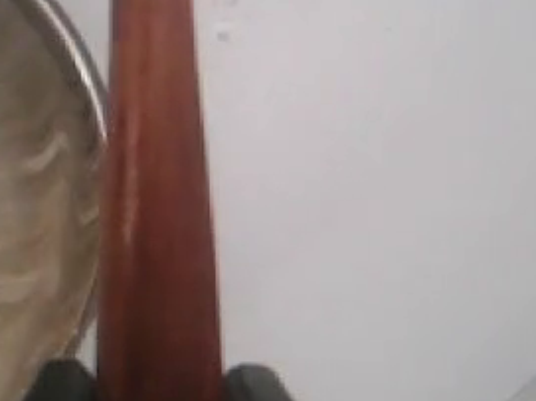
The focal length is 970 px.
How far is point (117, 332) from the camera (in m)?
0.11
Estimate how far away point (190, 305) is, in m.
0.11
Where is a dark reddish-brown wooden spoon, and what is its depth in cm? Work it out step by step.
Position in the image: (159, 366)
Edges: (101, 204), (208, 204)
Apparent span = 208 − 101 = 107 px
Real span ≈ 1.3 cm
Distance from the camera = focal length × real span ÷ apparent span = 970 × 1.3 ÷ 107 = 11.8 cm
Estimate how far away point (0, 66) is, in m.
0.19
